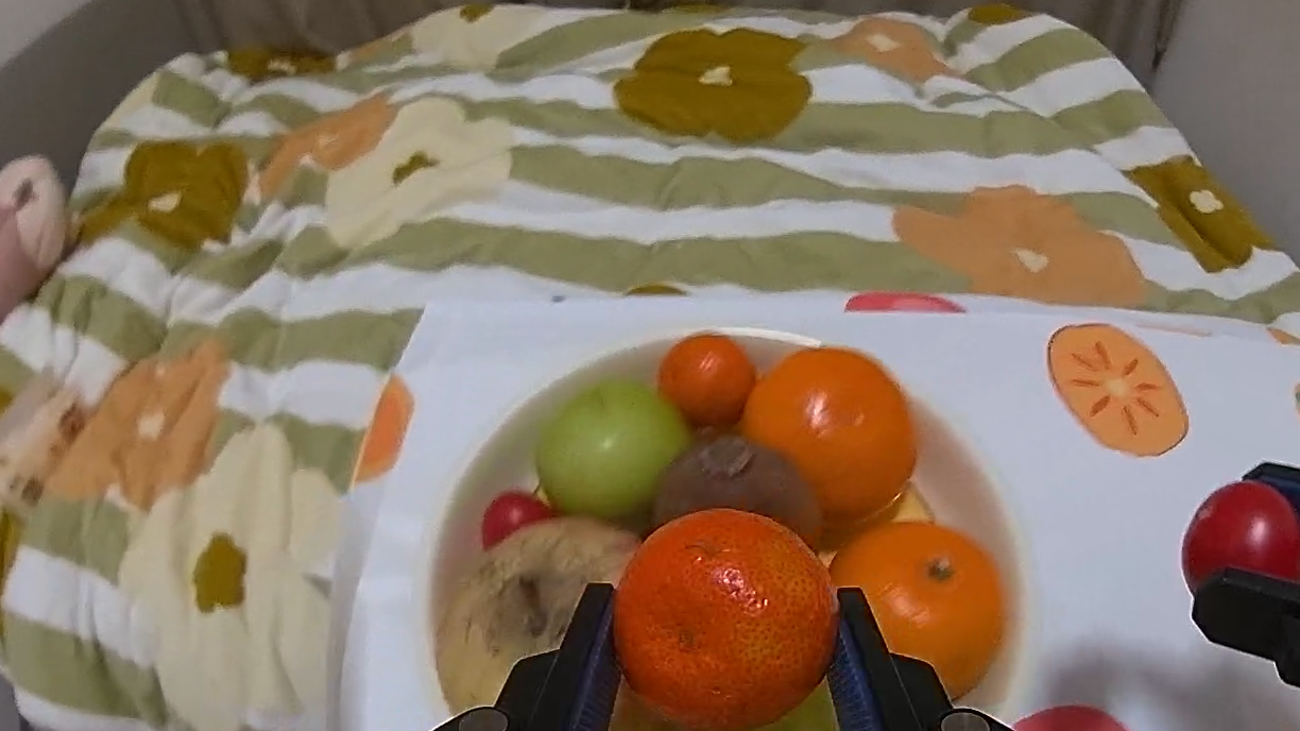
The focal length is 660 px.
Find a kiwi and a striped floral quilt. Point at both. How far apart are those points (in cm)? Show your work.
Kiwi: at (739, 478), depth: about 17.7 cm
Striped floral quilt: at (730, 191), depth: about 66.4 cm
Difference in the image plane: about 27.3 cm
Depth difference = 66.4 - 17.7 = 48.7 cm
Straight-line distance = sqrt(difference in the image plane^2 + depth difference^2) = sqrt(27.3^2 + 48.7^2) = 55.8 cm
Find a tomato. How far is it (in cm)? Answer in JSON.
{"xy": [1242, 533], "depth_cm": 10.5}
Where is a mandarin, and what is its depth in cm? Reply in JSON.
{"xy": [727, 618], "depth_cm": 10.0}
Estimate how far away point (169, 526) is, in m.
0.42
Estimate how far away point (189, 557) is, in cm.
41.2
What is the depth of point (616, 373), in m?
0.25
